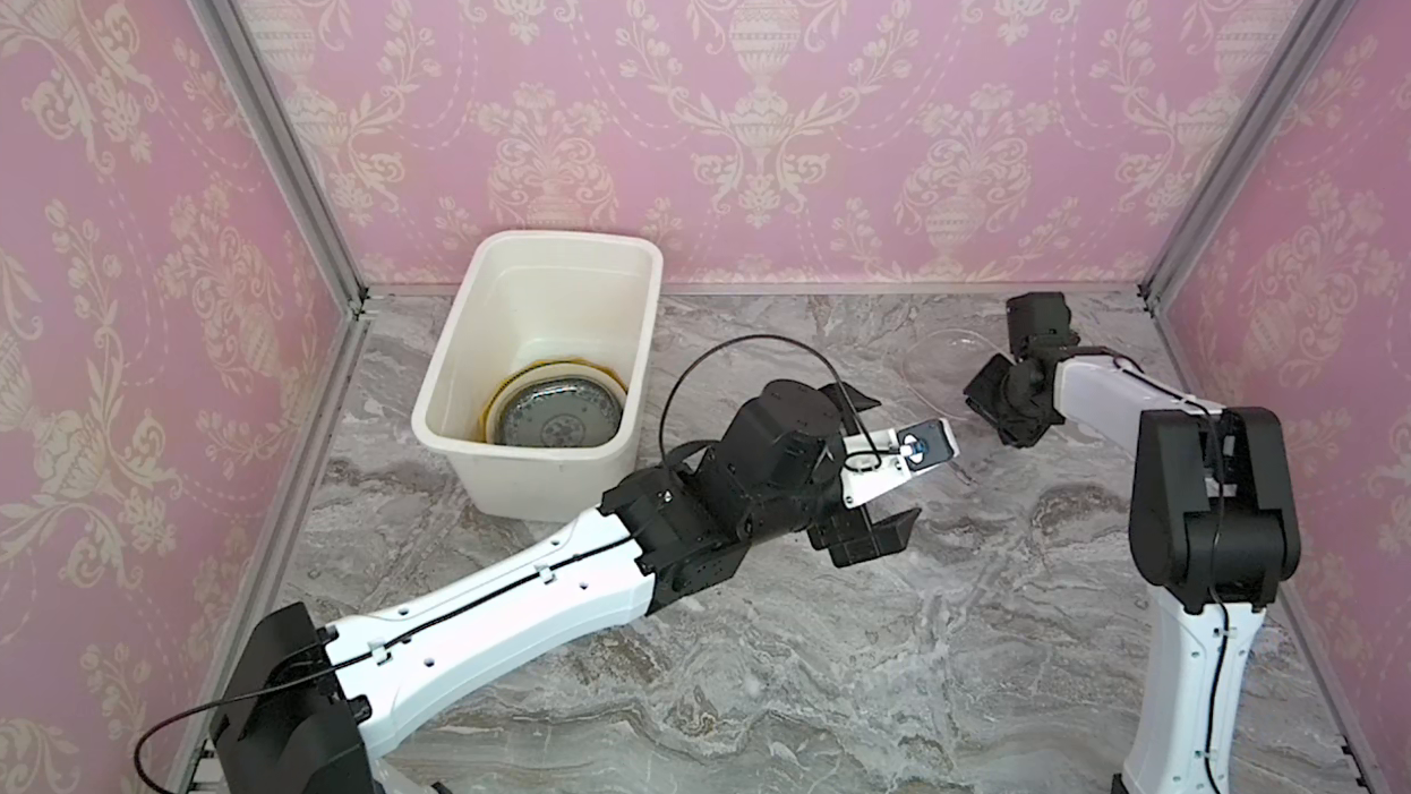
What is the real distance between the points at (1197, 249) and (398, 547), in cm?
113.4
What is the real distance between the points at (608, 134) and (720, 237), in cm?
22.5
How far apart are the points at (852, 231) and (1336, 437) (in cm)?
62.4
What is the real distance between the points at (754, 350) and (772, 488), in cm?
61.9
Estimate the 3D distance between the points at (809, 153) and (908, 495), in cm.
45.3
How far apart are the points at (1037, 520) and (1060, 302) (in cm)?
27.3
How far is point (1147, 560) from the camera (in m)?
0.616
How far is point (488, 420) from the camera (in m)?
0.999
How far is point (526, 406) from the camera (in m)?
1.022
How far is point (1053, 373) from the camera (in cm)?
80.1
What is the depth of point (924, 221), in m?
1.185
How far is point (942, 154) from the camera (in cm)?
109.4
